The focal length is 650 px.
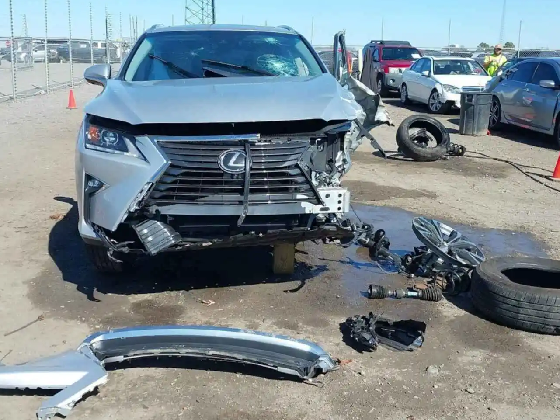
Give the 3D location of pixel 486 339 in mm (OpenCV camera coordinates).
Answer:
(1339, 844, 4289)

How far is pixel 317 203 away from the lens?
4.40 m

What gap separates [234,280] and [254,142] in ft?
4.53

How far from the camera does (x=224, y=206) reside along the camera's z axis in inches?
166

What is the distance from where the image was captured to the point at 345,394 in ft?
11.6

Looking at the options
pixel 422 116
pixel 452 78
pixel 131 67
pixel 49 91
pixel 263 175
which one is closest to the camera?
pixel 263 175

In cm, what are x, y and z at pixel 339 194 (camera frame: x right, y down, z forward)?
(41, -11, 445)

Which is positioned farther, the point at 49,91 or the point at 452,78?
the point at 49,91

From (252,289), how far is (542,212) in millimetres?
4286

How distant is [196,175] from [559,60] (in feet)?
36.5

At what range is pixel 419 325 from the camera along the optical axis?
426 cm

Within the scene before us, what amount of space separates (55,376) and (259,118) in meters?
2.02

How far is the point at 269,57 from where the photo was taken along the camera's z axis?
5.83m

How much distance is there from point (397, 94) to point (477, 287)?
67.0 feet

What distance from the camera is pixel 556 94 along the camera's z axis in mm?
12553

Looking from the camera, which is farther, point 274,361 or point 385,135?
point 385,135

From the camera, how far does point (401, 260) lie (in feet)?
18.4

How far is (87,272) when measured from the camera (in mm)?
5277

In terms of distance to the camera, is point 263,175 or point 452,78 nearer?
point 263,175

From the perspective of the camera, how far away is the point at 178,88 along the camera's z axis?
4.63m

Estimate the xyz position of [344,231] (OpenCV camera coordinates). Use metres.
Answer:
(0.44, 0.15, 4.53)

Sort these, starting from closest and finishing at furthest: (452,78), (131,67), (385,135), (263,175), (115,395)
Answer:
1. (115,395)
2. (263,175)
3. (131,67)
4. (385,135)
5. (452,78)

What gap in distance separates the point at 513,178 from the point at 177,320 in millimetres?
6893
